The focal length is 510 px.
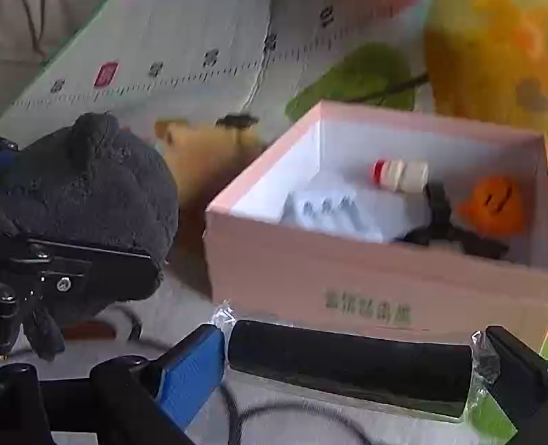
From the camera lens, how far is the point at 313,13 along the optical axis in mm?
657

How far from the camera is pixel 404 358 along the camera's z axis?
123mm

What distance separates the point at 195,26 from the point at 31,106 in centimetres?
32.1

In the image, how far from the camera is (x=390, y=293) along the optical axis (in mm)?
264

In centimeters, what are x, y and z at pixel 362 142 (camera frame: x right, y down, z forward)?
(7.6, -6.8, 43.6)

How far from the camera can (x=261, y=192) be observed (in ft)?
1.170

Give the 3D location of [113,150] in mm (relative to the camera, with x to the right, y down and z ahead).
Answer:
(-57, -25, 175)

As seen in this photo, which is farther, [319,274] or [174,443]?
[319,274]

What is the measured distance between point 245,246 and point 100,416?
209 mm

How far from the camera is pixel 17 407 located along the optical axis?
8.0cm

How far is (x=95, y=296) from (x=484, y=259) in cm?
27.6

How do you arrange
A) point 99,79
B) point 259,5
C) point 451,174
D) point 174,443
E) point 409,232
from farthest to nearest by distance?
1. point 99,79
2. point 259,5
3. point 451,174
4. point 409,232
5. point 174,443

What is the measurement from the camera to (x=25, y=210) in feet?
0.519

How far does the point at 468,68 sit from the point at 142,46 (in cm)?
56.3

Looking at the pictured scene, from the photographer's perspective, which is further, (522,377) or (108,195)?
(108,195)

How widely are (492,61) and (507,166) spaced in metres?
0.139

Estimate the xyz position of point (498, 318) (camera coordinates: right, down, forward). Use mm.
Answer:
(114, 50, 245)

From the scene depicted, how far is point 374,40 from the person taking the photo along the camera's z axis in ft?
1.876

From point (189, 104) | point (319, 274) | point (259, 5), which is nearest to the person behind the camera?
point (319, 274)

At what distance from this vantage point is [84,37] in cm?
87.6

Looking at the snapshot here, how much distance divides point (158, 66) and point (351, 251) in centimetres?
62.8

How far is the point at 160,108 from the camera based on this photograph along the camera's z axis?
25.06 inches

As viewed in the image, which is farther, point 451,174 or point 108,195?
point 451,174
